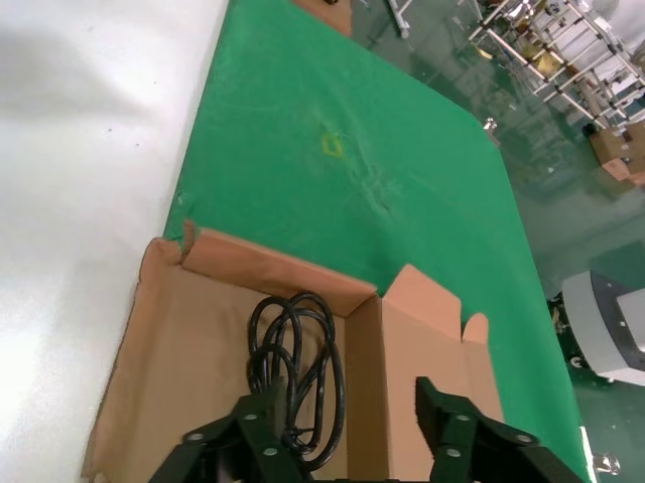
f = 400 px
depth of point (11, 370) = 0.250 m
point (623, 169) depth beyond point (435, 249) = 3.600 m
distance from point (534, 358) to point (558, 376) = 0.046 m
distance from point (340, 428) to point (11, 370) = 0.217 m
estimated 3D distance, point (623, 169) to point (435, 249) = 4.765 m
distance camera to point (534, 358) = 0.551 m
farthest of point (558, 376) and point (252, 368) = Point (558, 376)
